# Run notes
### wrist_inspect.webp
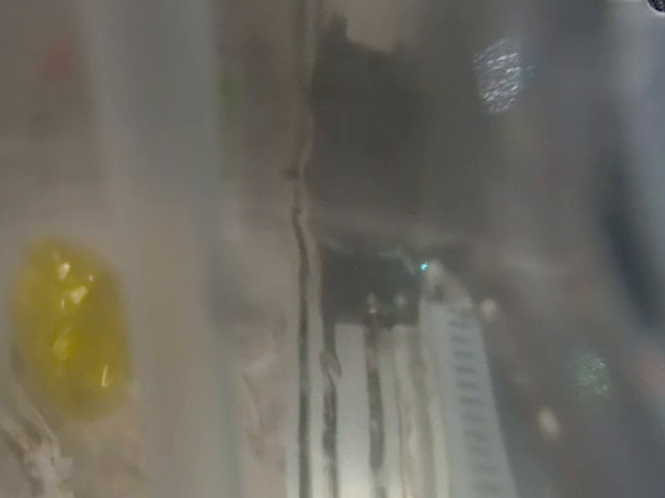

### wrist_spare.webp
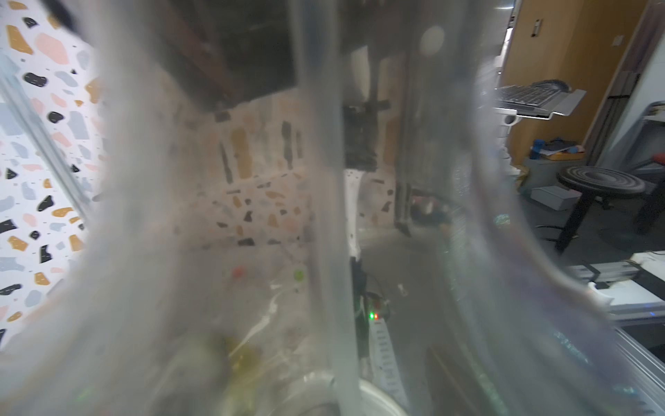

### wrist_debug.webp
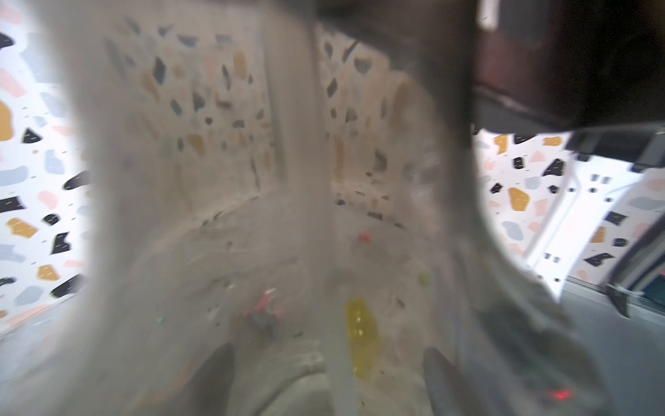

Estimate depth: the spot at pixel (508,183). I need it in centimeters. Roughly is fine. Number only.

60

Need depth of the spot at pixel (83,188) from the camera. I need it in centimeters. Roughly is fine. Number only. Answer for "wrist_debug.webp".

52

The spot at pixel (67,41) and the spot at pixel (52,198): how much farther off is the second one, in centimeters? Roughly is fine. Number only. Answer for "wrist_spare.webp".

11

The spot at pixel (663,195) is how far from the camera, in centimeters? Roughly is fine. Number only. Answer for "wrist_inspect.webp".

59

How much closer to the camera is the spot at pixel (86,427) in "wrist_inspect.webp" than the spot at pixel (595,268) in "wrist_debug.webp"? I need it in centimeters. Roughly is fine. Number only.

15

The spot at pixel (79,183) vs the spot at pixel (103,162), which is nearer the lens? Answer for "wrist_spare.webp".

spot at pixel (103,162)

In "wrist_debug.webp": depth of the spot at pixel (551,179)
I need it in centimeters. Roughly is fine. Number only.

55

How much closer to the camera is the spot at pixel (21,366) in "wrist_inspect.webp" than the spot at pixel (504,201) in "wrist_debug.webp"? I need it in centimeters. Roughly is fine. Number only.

18

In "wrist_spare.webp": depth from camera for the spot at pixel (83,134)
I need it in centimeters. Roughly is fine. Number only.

64

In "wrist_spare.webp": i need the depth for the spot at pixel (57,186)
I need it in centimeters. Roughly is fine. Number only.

66

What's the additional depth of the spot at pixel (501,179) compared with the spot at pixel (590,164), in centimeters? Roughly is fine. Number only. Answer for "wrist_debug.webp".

32

